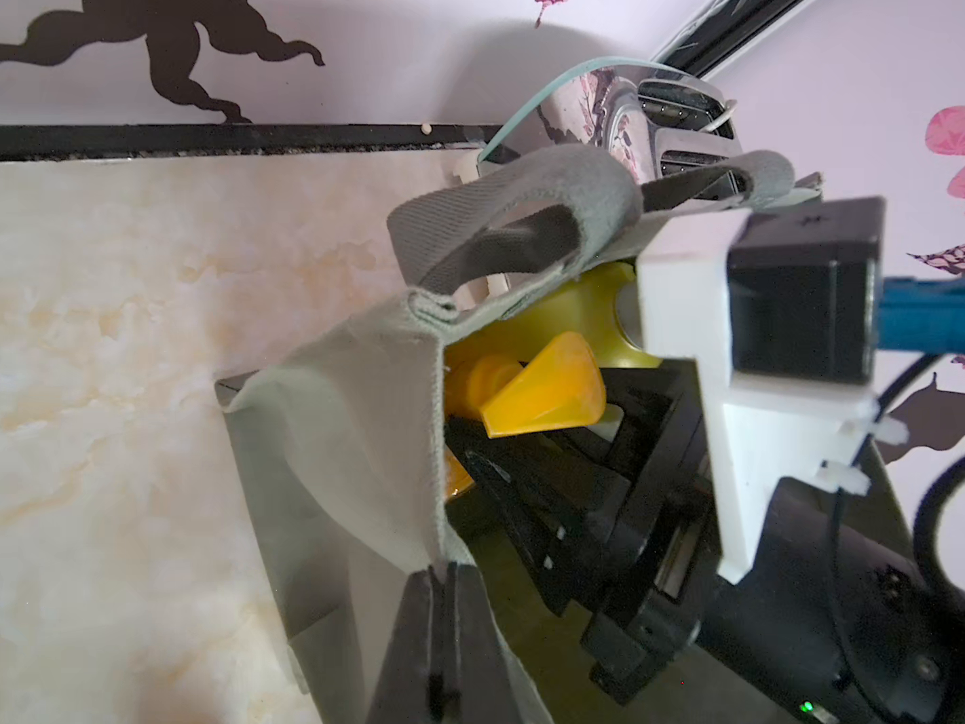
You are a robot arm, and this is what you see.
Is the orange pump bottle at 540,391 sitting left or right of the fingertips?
right

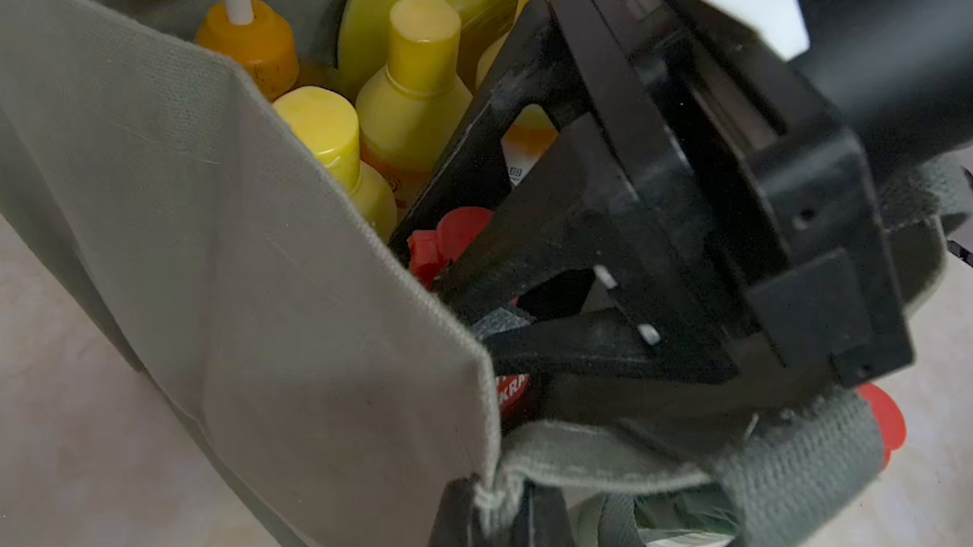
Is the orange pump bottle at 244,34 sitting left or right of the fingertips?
left

